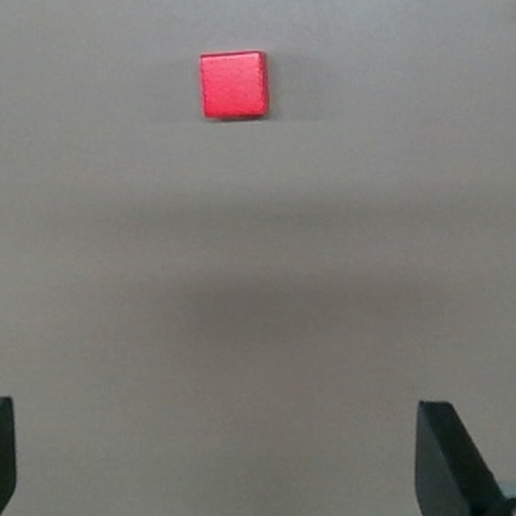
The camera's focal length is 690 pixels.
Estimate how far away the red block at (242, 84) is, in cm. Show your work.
Real size ≈ 5.1 cm
Endpoints: (201, 87), (266, 83)
Apparent size = √((266 - 201)² + (87 - 83)²) = 65 px
Depth = focal length × real size / apparent size = 690 × 5.1 / 65 = 54.1 cm
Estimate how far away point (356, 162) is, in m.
0.582
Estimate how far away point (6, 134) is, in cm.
60.0
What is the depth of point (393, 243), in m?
0.591
